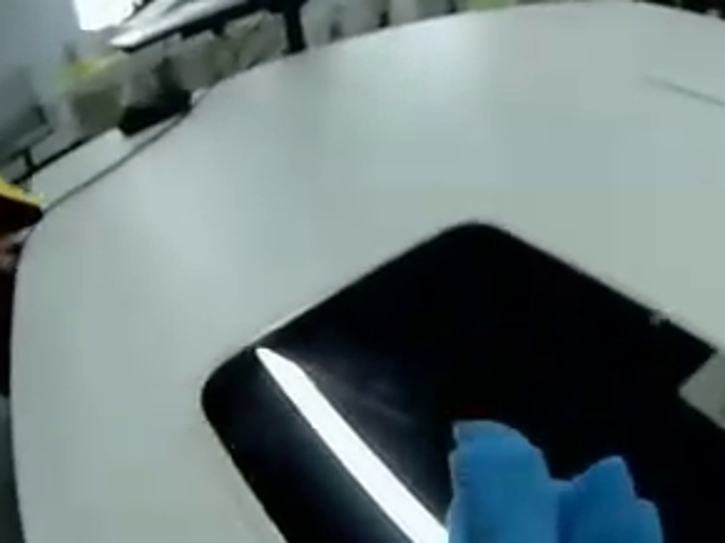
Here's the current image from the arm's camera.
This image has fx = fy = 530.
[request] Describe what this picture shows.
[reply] A bunched blue item is at the bottom edge over a glossy black panel on a large white table, with a blurry, cluttered room in the background.
[request] Checking: how far is the spot at (163, 280) from the blue cloth near (546, 511)?
[reply] about 24.1 cm
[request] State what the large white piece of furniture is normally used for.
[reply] It is a table, normally used for putting things on and working at.
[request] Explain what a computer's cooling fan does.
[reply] It moves air through the computer to carry heat away from its parts.
[request] Check: the blue cloth near (546, 511) nearer than 8.2 cm to camera?
[reply] nope
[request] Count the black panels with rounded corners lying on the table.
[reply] There is one black panel.
[request] Determine whether the spot at (721, 95) is positioned farther from the camera than the spot at (213, 362).
[reply] yep
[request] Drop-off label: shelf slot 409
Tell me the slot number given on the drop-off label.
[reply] Slot 409
